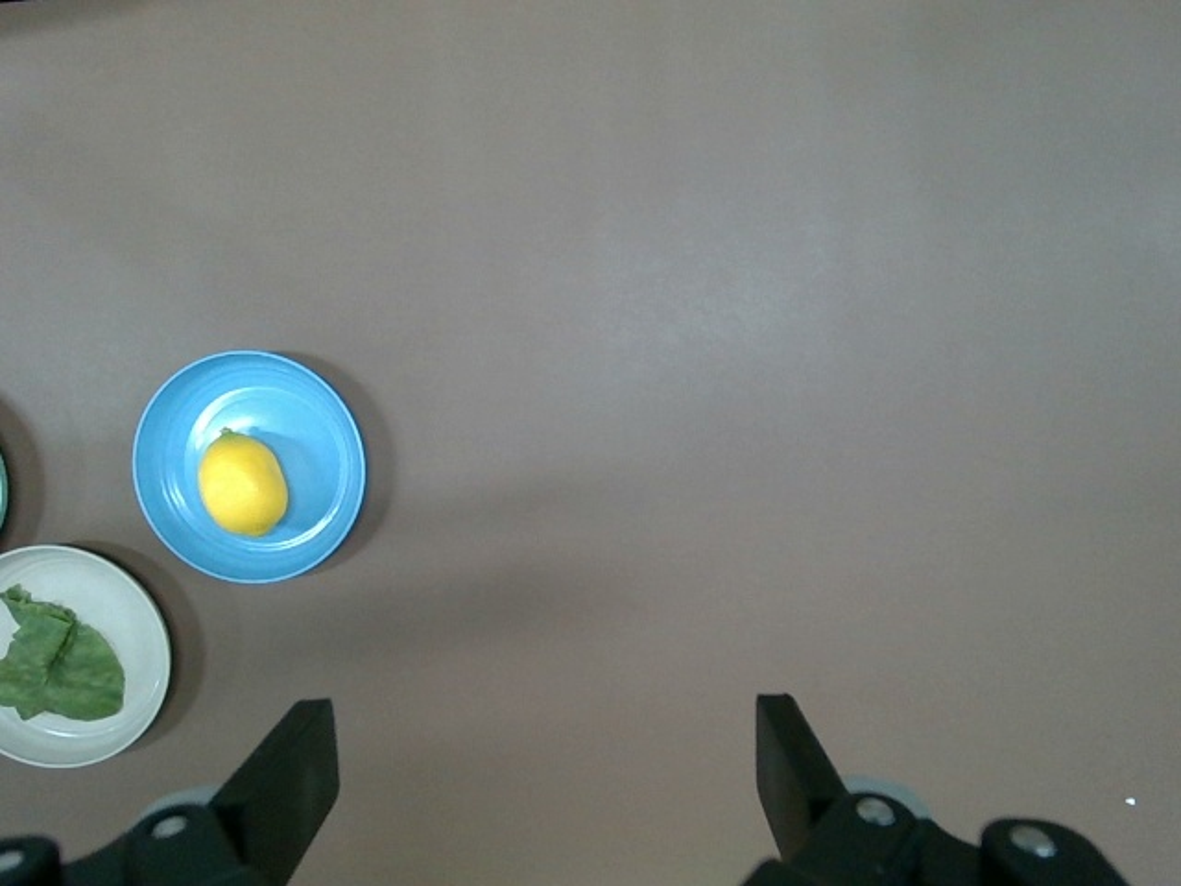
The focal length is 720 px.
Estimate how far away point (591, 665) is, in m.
0.636
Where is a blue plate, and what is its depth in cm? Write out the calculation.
Location: (305, 416)
Edge pixels: (131, 467), (366, 467)
Span in pixels = 366 - 131 = 235 px
True span ≈ 19.9 cm
Depth = focal length * true span / span in pixels = 720 * 19.9 / 235 = 61.0 cm
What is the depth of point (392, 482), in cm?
62.5
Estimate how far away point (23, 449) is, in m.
0.625
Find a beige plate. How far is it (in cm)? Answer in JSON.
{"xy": [111, 600], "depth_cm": 62.5}
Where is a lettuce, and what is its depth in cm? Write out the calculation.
Location: (58, 661)
Edge pixels: (62, 606), (62, 715)
Span in pixels = 715 - 606 = 109 px
True span ≈ 9.9 cm
Depth = focal length * true span / span in pixels = 720 * 9.9 / 109 = 65.4 cm
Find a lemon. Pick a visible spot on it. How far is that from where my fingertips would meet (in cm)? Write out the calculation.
Where the fingertips would meet: pixel (547, 706), depth ≈ 16.4 cm
Lemon: pixel (242, 484), depth ≈ 56.4 cm
Ahead = object depth - fingertip depth = 56.4 - 16.4 = 40.0 cm
Right of the fingertips ≈ -26.8 cm
Down from the fingertips ≈ -2.9 cm
Total distance = sqrt(ahead^2 + right^2 + down^2) = sqrt(40.0^2 + (-26.8)^2 + (-2.9)^2) = 48.2 cm
